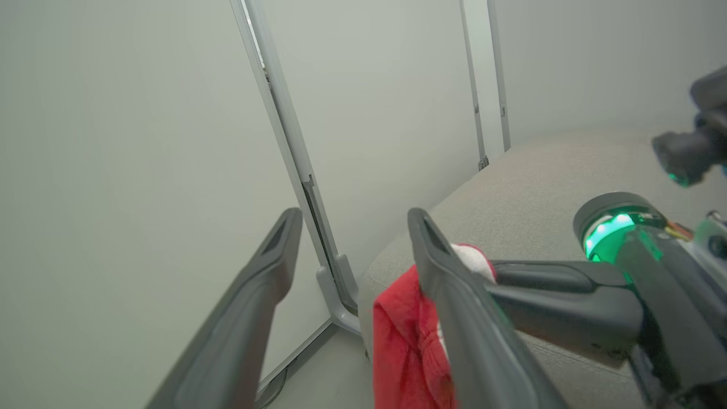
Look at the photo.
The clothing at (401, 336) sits 11 centimeters from the camera.
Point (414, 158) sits 108 centimeters from the camera.
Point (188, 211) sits 55 centimeters from the camera.
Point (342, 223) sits 85 centimeters from the camera.
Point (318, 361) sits 78 centimeters from the camera.
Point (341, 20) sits 79 centimeters from the camera.
